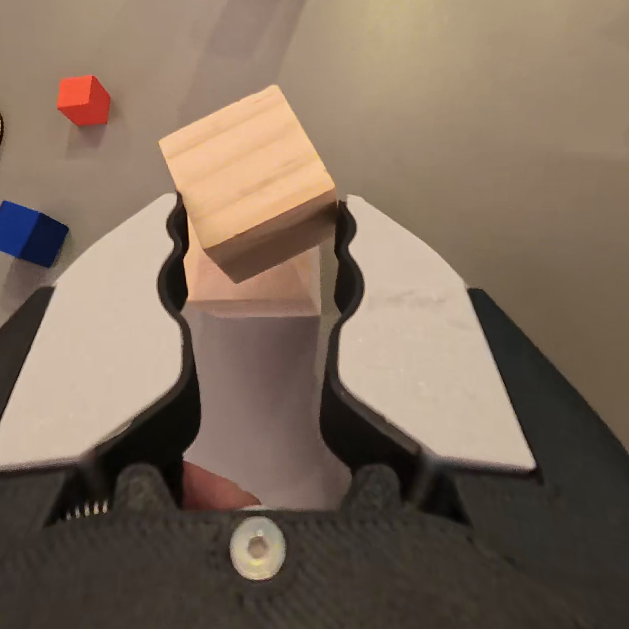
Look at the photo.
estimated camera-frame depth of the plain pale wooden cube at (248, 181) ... 0.118 metres.
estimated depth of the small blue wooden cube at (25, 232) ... 0.206 metres.
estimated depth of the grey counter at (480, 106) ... 0.224 metres.
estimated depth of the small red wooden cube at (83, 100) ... 0.219 metres.
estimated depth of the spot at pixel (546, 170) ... 0.218 metres.
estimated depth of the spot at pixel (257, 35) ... 0.239 metres.
